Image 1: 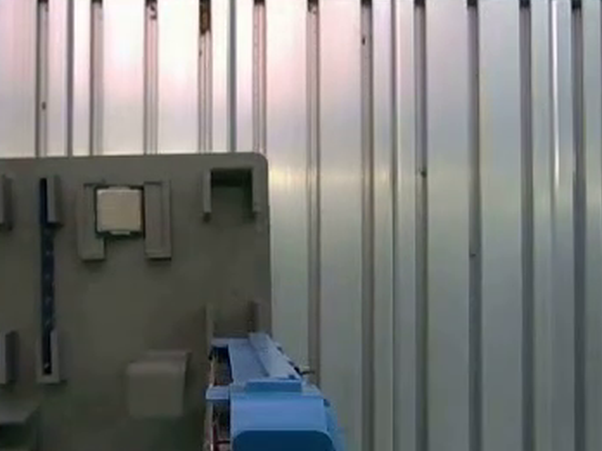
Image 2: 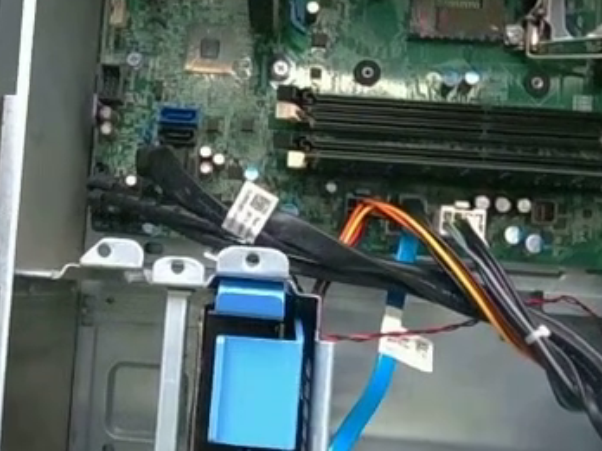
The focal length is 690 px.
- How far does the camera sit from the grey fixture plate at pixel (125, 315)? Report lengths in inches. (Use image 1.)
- approx. 18.8 inches
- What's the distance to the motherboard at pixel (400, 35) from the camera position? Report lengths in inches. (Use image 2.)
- approx. 12.6 inches
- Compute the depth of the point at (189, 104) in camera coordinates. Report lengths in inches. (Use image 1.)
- approx. 19.9 inches
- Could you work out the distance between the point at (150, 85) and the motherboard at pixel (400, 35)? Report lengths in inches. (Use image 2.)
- approx. 4.5 inches
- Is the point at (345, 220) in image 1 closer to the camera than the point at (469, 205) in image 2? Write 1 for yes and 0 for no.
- 0
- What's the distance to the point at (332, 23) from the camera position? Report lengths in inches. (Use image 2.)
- approx. 12.5 inches
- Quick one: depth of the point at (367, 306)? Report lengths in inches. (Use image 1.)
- approx. 20.2 inches
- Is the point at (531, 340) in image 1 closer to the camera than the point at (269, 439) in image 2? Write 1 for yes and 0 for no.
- 0
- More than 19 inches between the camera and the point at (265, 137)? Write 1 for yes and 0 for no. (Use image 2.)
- 0
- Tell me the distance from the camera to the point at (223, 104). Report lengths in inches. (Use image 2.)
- approx. 12.2 inches
